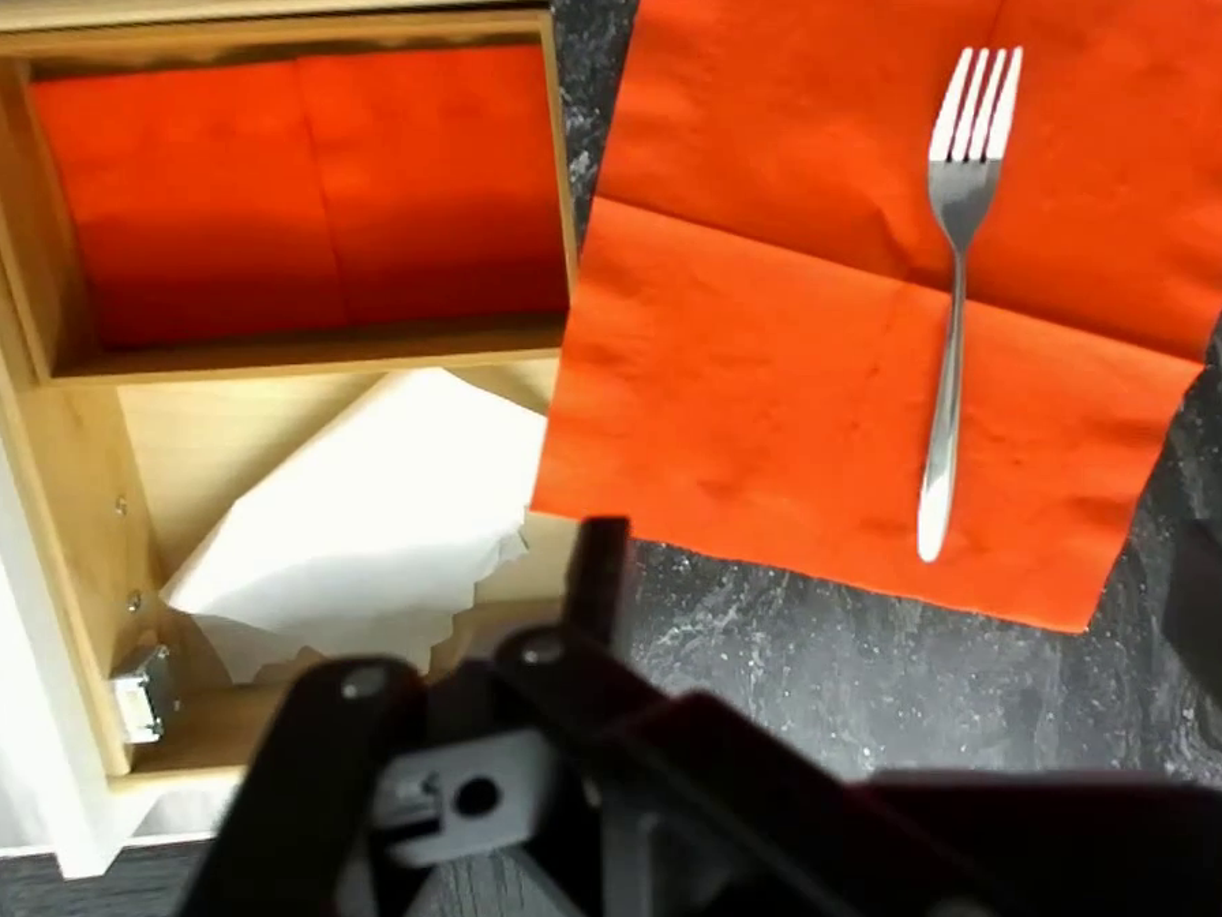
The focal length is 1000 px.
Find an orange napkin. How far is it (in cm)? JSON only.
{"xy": [739, 414], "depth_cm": 39.0}
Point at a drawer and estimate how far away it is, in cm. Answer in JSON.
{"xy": [145, 423], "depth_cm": 53.8}
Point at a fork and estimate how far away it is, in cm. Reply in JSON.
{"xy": [969, 137], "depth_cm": 35.5}
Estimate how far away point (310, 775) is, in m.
0.093
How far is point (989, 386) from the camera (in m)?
0.390
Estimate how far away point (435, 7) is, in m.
0.431
